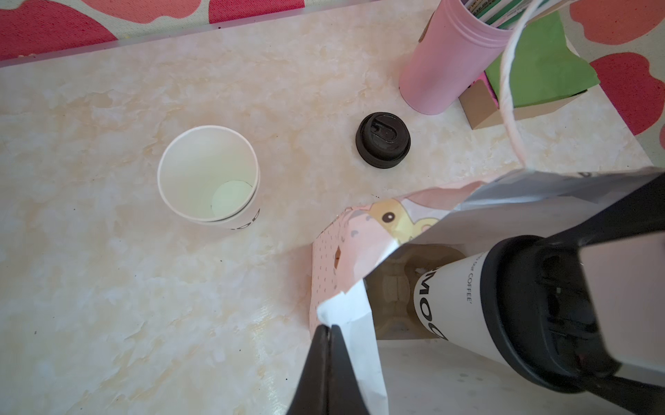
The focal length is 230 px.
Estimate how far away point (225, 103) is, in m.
0.373
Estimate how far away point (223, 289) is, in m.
0.306
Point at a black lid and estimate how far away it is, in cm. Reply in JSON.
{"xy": [382, 136], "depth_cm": 36.8}
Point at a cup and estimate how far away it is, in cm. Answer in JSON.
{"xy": [209, 175], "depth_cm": 28.2}
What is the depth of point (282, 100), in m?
0.389
